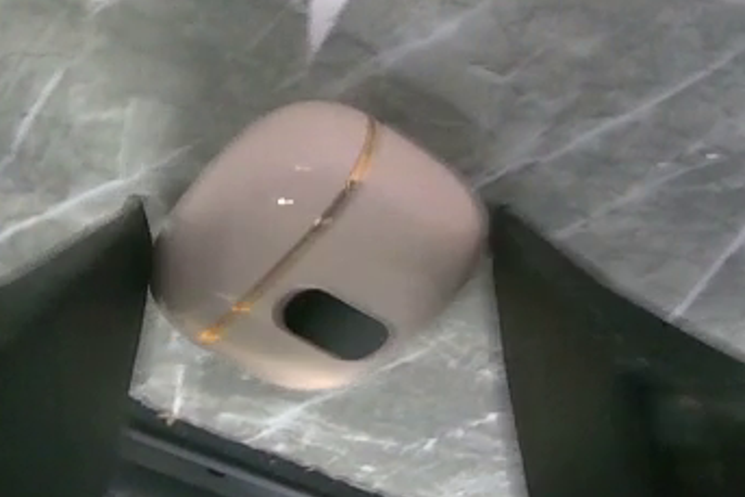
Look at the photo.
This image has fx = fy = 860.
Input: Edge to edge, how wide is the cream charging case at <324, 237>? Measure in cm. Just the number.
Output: 4.2
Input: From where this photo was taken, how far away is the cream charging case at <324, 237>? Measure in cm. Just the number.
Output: 12.3
